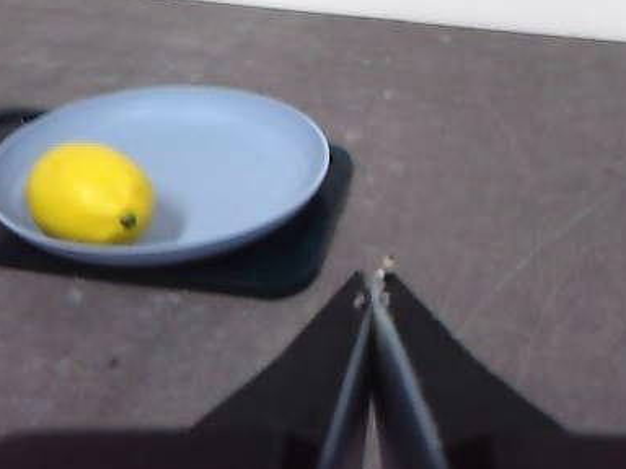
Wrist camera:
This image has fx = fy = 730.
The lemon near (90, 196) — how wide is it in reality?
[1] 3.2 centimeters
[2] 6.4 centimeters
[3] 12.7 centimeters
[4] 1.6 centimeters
2
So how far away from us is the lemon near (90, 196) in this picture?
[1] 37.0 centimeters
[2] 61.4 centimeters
1
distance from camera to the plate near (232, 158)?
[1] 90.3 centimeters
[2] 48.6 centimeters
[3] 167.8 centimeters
2
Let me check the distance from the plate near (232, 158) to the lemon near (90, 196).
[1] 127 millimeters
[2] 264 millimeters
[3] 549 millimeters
1
